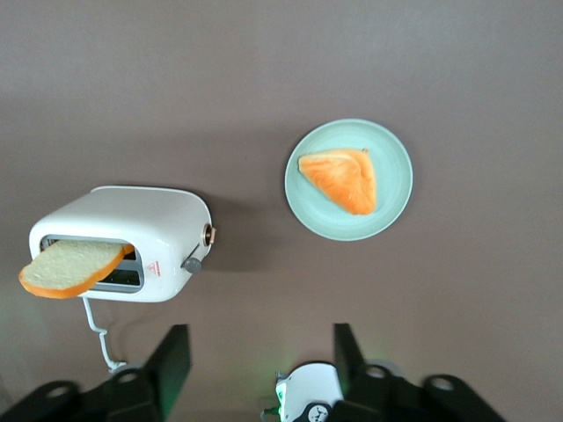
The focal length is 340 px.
If you faced the camera, which of your ears, left or right, would be nearer to the toaster?
=> right
Suppose the toaster gets bumped leftward in the photo. Does that move it toward the centre?
=> no
